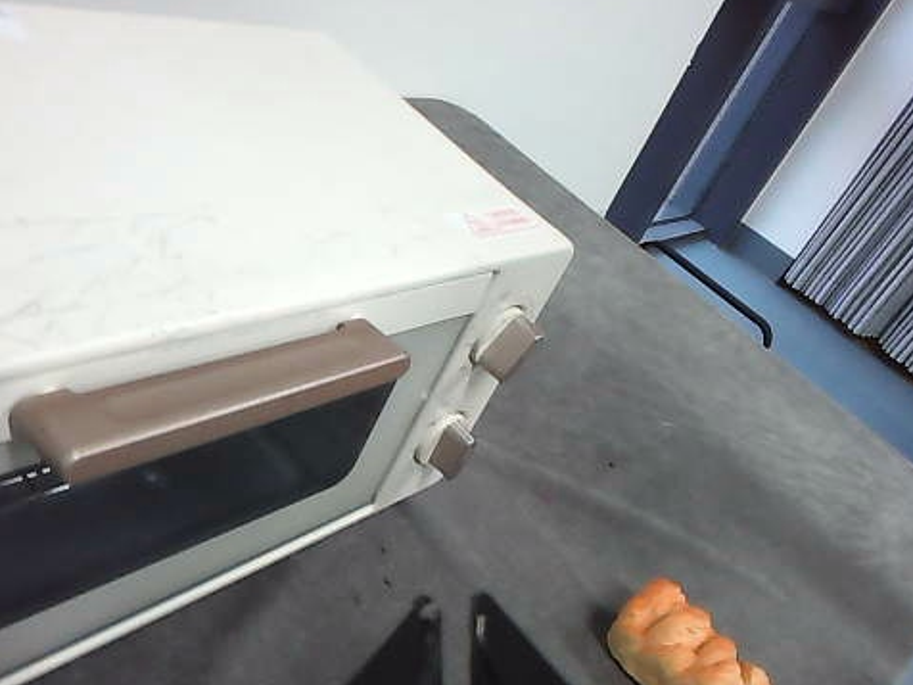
- sideways and up-down TCP shift to the bread: Right by 0.129 m, down by 0.226 m
- remaining stroke from fingertips to the bread: 0.294 m
